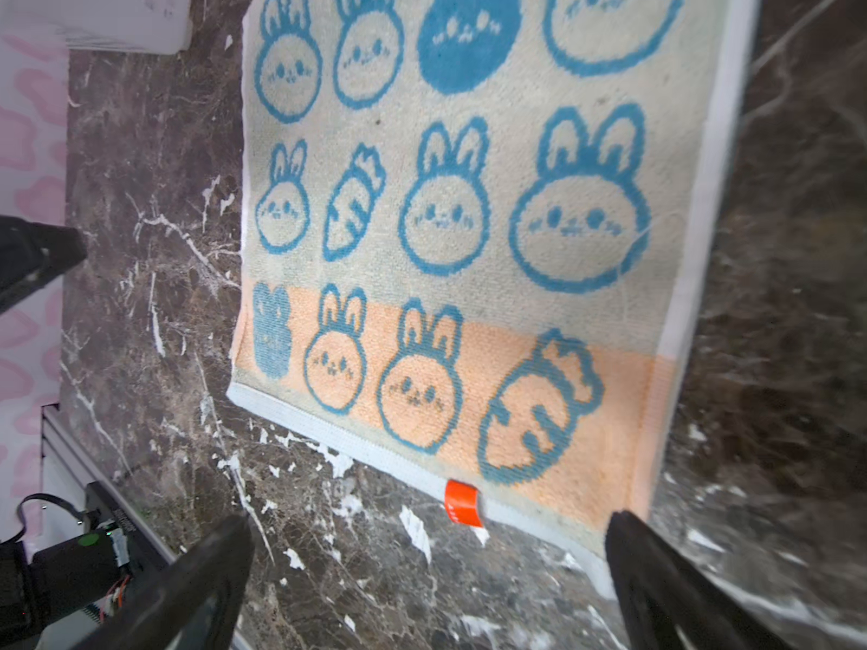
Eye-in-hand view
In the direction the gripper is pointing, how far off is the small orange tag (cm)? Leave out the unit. 5.6
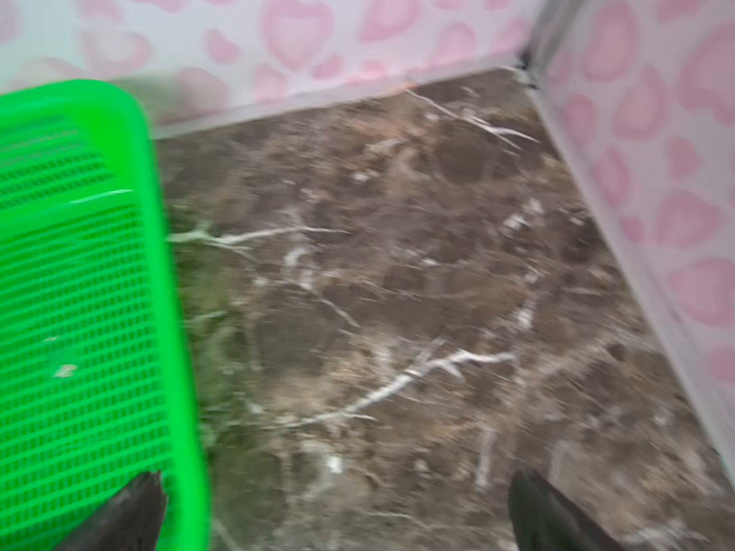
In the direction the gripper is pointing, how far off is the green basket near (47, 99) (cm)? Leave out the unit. 26.5
